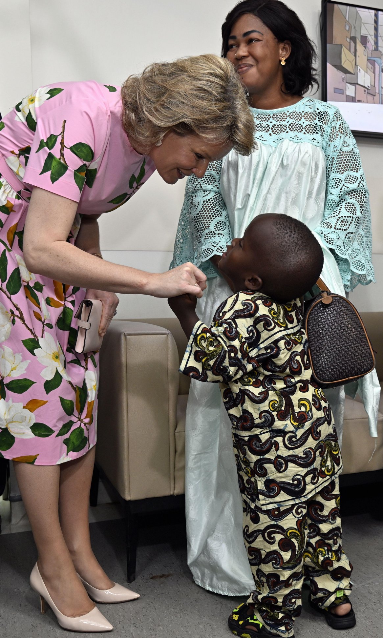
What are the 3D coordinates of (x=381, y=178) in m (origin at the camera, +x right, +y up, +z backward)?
(1.00, 0.74, -2.92)

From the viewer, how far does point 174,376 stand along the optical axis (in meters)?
1.64

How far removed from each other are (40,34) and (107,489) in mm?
1941

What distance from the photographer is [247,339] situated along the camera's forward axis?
1.23m

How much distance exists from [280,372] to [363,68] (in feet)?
7.12

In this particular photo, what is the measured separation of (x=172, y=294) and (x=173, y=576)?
976mm

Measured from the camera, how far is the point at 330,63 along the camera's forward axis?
9.06 feet

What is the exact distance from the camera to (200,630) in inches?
54.3

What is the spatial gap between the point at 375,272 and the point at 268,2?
1644mm

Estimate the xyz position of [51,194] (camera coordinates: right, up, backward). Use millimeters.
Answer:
(-288, 256, -1141)

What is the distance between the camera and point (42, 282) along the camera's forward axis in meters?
1.32

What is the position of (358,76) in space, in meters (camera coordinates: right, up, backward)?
(0.84, 1.22, -2.80)

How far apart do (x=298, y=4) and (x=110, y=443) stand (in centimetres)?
235

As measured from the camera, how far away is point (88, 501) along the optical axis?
57.9 inches

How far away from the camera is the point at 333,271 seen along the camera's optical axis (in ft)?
4.97

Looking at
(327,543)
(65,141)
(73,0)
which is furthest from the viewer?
(73,0)

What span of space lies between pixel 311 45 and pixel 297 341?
40.2 inches

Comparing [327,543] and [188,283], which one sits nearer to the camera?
[188,283]

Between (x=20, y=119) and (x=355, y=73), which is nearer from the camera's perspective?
(x=20, y=119)

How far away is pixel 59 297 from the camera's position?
4.46 ft

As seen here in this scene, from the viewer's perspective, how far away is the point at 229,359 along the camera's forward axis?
1.22 meters

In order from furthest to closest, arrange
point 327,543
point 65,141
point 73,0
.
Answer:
point 73,0 > point 327,543 > point 65,141
